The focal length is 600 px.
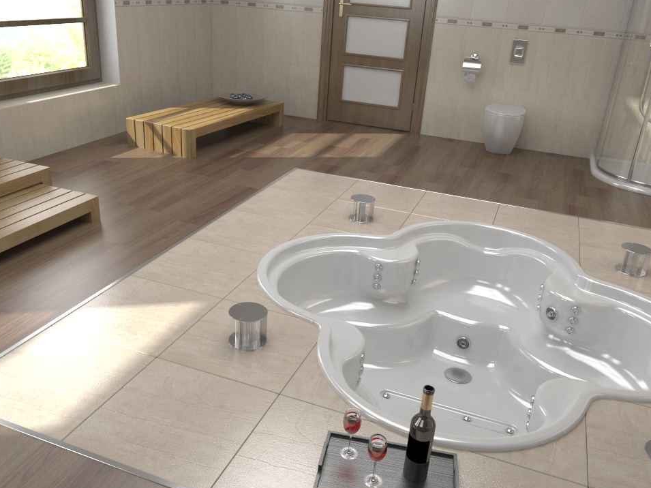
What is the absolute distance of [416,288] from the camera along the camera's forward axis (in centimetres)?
363

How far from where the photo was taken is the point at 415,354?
3.45 meters

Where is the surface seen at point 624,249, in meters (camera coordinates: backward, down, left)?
(-3.50, 0.03, -1.72)

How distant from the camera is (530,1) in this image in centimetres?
512

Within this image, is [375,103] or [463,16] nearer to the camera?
[463,16]

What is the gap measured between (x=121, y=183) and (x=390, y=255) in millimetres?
1894

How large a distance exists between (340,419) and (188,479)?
0.53 meters

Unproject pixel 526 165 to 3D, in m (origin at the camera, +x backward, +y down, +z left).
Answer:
(-5.04, -0.65, -1.67)

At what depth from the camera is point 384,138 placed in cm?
562

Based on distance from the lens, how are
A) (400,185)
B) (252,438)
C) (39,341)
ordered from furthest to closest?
(400,185), (39,341), (252,438)

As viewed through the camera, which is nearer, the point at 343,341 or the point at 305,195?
the point at 343,341

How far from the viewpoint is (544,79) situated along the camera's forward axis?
5.30 m

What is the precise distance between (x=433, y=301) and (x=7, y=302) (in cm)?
226

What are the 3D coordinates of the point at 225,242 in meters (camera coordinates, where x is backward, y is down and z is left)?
(-3.22, -0.01, 0.53)

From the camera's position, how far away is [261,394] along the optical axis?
207cm

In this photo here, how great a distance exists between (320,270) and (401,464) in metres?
1.64

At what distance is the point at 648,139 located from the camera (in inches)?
175

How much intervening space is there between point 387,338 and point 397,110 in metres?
3.13

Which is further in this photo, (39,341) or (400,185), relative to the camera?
(400,185)

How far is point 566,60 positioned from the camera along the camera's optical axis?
17.0ft

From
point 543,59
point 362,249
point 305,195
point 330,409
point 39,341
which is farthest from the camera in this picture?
point 543,59

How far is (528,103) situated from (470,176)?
1.27m

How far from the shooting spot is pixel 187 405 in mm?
1994
